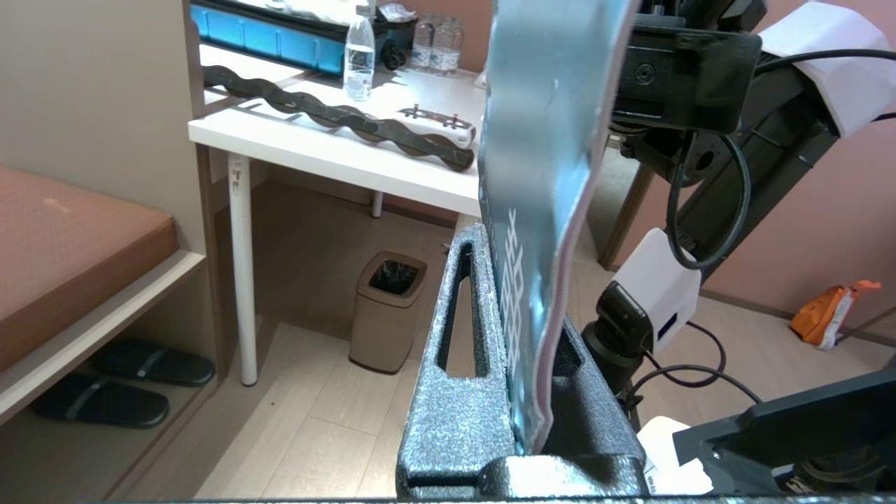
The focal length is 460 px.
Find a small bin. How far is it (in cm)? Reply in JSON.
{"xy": [390, 281], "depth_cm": 131.9}
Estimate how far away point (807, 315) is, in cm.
201.1
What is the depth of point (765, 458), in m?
0.256
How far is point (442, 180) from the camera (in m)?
0.818
